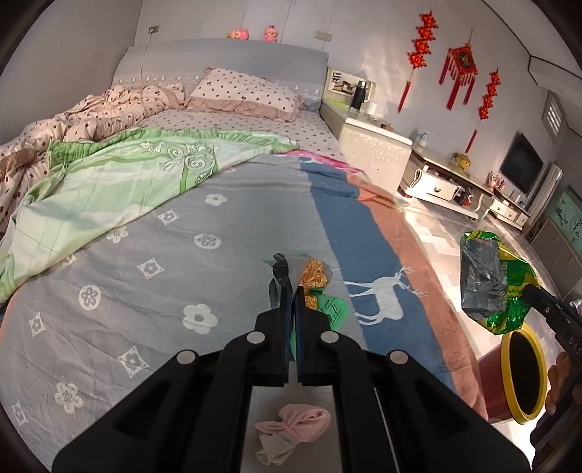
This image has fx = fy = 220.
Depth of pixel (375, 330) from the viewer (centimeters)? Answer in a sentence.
The depth is 29.0 cm.
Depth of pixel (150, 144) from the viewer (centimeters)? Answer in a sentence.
The depth is 54.5 cm.
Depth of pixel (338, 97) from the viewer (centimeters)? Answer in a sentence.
The depth is 163.6 cm.
